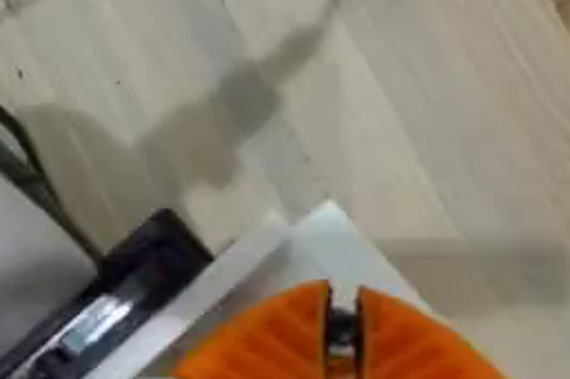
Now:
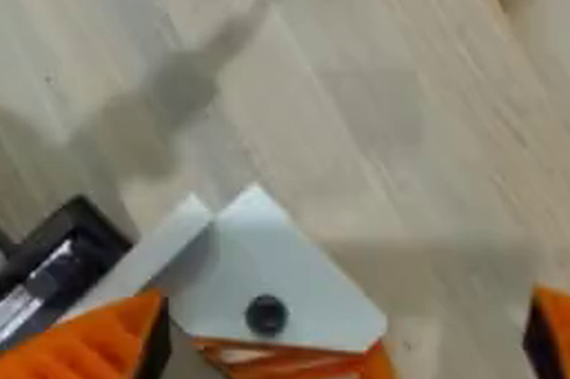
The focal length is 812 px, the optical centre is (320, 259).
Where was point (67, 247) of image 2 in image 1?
[154, 256]
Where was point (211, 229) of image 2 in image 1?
[288, 242]
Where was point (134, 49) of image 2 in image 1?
[201, 58]
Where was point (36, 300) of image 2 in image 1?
[124, 306]
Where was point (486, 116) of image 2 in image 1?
[545, 129]
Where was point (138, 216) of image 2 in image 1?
[201, 219]
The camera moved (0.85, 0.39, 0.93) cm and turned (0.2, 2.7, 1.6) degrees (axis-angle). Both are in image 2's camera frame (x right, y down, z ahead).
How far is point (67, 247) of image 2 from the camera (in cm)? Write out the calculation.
In image 1: (154, 256)
Lens distortion: small
Corrected for the turn = (154, 256) rotated by (-0.2, -2.7, -1.6) degrees = (114, 264)
Shift in x = 114 - 67 = 47 px
Pixels from centre = 114 - 320 = -206 px
Depth = (focal length * move right - pixels from centre * move ahead) / shift = (812 * 0.85 - (-206) * 0.93) / 47 = (690.2 - (-191.58)) / 47 = 881.78 / 47 = 18.8 cm
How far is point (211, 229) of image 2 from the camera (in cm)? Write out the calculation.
In image 1: (288, 242)
Lens distortion: small
Corrected for the turn = (288, 242) rotated by (-0.2, -2.7, -1.6) degrees = (249, 246)
Shift in x = 249 - 211 = 38 px
Pixels from centre = 249 - 320 = -71 px
Depth = (focal length * move right - pixels from centre * move ahead) / shift = (812 * 0.85 - (-71) * 0.93) / 38 = (690.2 - (-66.03)) / 38 = 756.23 / 38 = 19.9 cm
